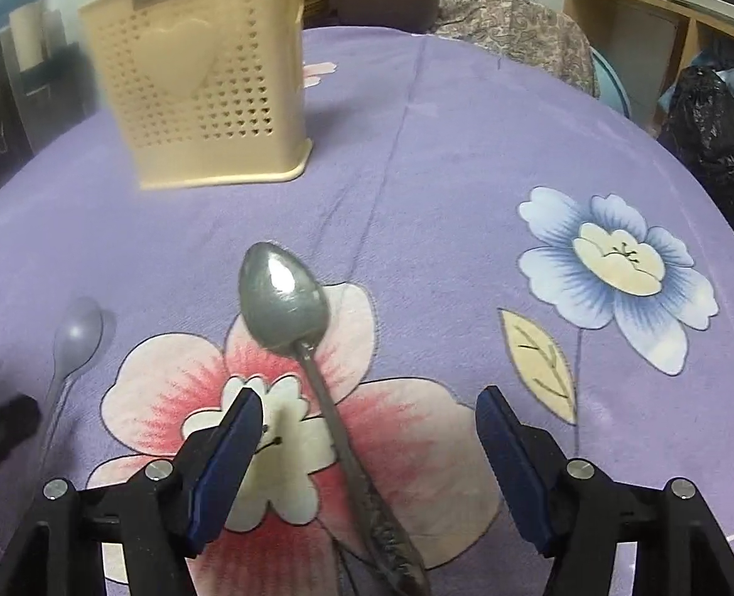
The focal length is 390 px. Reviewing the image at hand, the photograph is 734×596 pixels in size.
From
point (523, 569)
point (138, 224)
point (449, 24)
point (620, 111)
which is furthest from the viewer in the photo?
point (620, 111)

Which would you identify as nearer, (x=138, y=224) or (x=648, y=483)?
(x=648, y=483)

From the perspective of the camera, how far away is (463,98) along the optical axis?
0.35m

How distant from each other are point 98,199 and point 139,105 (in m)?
0.10

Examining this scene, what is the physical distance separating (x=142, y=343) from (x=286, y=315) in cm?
7.6

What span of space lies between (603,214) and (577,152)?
0.294ft

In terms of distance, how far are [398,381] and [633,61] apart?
128.9cm

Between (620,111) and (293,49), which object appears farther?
(620,111)

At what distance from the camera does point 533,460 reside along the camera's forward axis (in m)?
0.08

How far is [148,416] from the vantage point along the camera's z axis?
138 mm

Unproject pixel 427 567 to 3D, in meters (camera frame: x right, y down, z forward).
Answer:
(0.020, 0.088, 0.103)

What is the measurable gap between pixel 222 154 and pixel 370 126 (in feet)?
0.42

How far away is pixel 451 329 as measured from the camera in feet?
0.55

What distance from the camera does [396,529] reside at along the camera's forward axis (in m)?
0.11

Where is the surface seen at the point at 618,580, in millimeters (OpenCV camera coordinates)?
(90, 102, 87)

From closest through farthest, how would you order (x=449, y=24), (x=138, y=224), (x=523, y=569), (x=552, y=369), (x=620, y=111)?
(x=523, y=569), (x=552, y=369), (x=138, y=224), (x=449, y=24), (x=620, y=111)

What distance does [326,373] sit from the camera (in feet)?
0.50

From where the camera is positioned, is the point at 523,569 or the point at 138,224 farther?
the point at 138,224

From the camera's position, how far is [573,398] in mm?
140

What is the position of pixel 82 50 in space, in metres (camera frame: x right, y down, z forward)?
(-0.769, -0.663, 0.661)

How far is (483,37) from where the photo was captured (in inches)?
24.74

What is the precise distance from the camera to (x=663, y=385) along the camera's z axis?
0.455ft

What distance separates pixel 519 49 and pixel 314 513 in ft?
2.80
